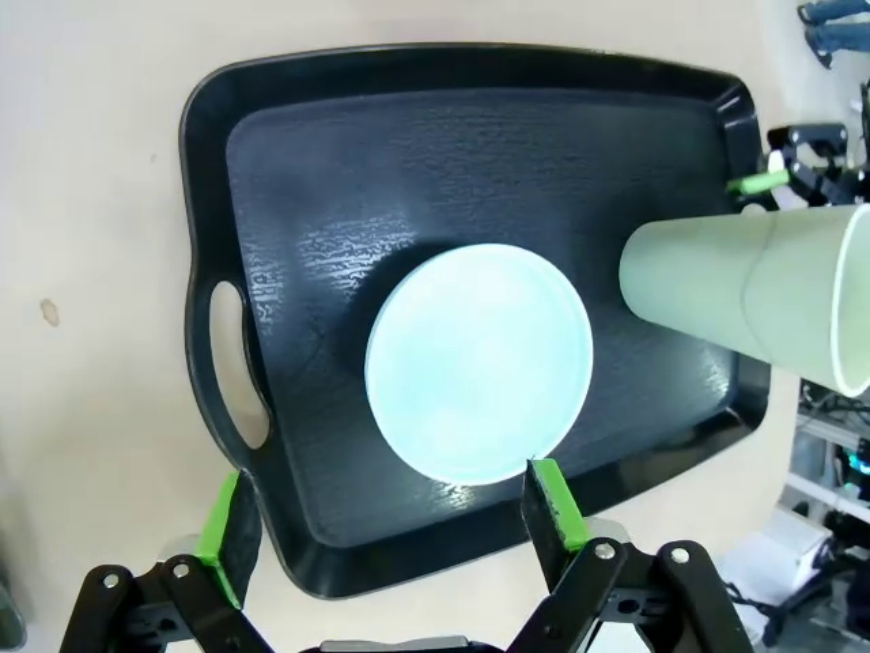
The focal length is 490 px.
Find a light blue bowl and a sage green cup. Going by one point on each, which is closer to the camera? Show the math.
Light blue bowl: at (480, 361), depth ≈ 22.2 cm
Sage green cup: at (761, 294), depth ≈ 18.7 cm
Compare the depths: 18.7 < 22.2
Answer: sage green cup
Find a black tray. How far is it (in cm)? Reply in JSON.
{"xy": [340, 204], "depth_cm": 24.3}
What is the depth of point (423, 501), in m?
0.29
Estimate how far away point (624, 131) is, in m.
0.29
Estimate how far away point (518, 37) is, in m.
0.26
